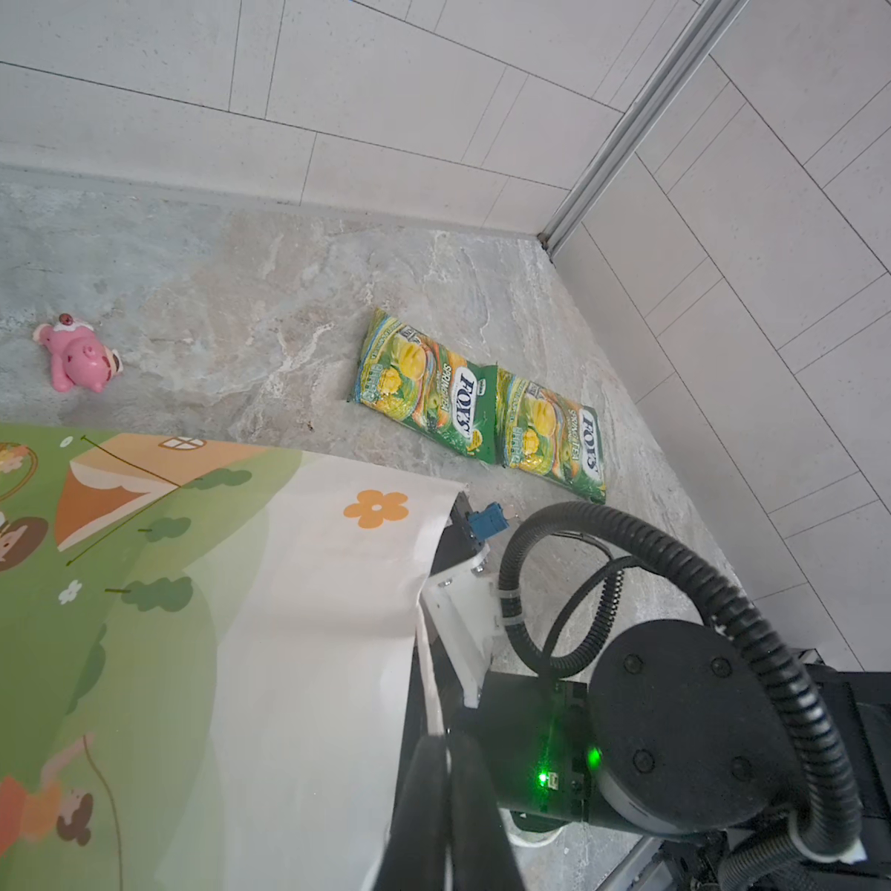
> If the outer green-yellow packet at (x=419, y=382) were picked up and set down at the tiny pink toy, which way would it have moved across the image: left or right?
left
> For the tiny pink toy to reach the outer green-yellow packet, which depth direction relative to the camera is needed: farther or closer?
farther
